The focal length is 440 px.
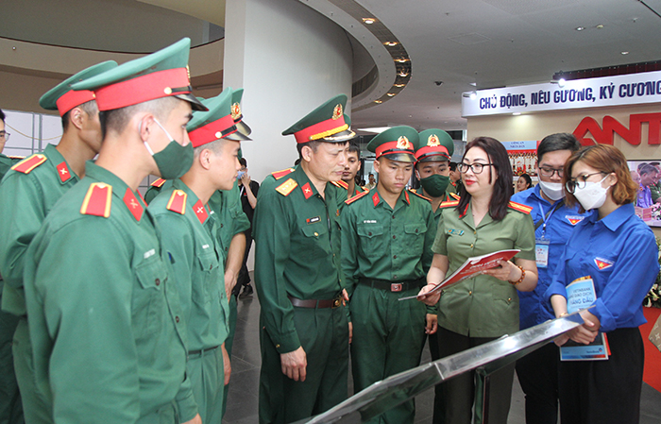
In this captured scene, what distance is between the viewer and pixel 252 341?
424 cm

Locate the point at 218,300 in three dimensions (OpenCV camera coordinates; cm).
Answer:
(-39, 31, 153)

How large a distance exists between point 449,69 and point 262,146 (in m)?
5.98

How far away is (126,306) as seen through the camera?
956 millimetres

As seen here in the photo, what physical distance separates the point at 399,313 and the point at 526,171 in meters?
6.87

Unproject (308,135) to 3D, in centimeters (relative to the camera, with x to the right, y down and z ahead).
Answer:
(-11, -38, 221)

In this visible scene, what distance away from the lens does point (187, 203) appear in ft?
5.10

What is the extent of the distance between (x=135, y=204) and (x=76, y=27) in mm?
14964

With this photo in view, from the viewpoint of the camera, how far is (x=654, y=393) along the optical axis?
3.33 m

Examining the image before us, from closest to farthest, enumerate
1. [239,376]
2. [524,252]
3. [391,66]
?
[524,252] < [239,376] < [391,66]

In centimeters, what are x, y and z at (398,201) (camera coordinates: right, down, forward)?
(40, -6, 261)

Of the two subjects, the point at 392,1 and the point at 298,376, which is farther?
the point at 392,1

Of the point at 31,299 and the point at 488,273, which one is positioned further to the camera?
the point at 488,273

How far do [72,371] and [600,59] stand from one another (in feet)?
37.4

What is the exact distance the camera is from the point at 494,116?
8.64 m

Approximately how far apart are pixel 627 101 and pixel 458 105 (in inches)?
314

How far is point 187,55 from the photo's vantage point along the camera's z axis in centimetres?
125

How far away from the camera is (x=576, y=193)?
191cm

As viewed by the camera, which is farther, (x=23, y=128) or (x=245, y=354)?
(x=23, y=128)

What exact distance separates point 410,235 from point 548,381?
40.6 inches

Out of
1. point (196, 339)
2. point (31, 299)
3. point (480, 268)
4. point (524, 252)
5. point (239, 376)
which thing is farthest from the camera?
point (239, 376)

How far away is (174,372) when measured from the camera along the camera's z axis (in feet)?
3.71

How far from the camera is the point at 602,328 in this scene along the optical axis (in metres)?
1.71
